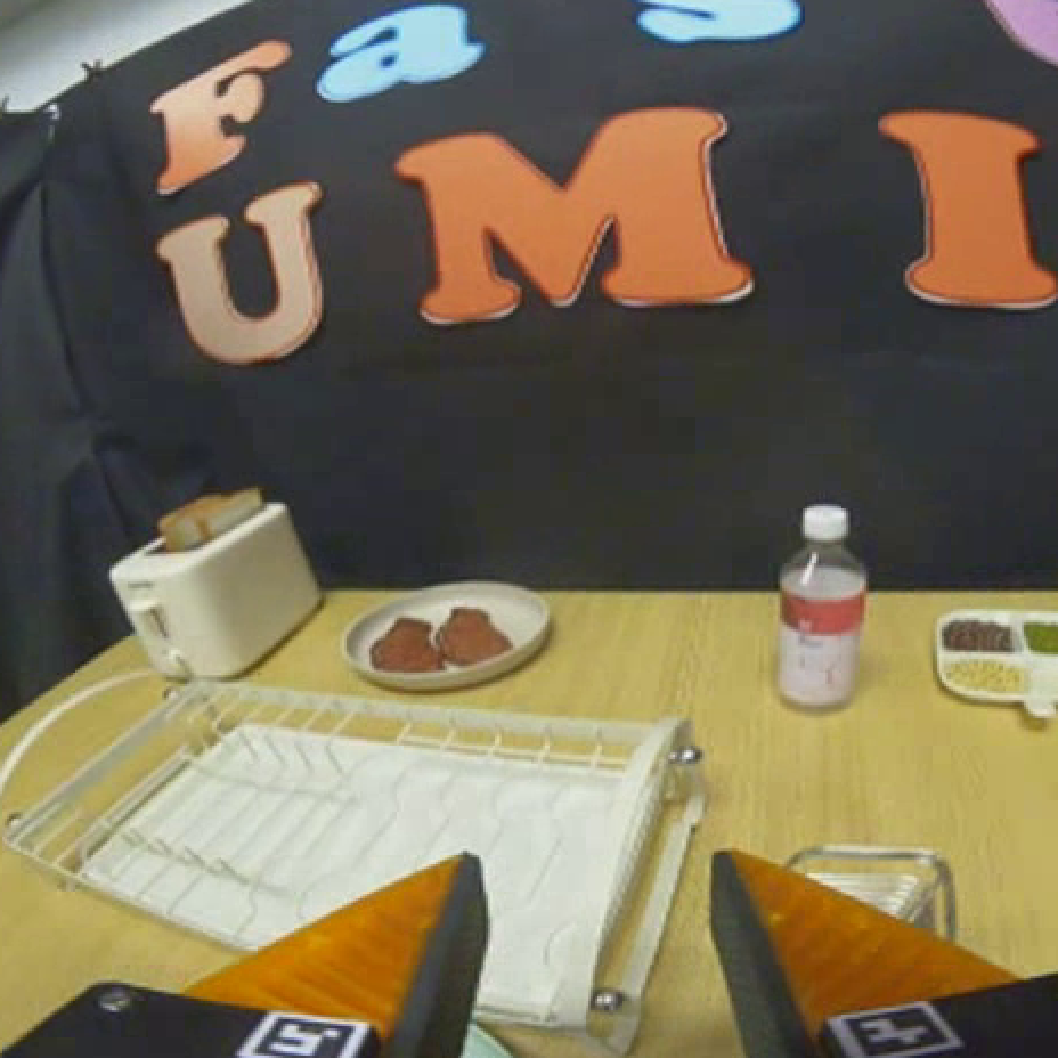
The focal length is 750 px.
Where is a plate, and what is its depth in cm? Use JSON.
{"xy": [514, 607], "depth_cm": 77.1}
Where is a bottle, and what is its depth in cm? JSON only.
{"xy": [828, 578], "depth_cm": 50.1}
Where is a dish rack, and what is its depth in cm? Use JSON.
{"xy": [270, 801], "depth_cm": 52.0}
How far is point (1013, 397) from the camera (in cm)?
63.9
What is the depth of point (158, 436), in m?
0.975
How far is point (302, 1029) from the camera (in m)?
0.075
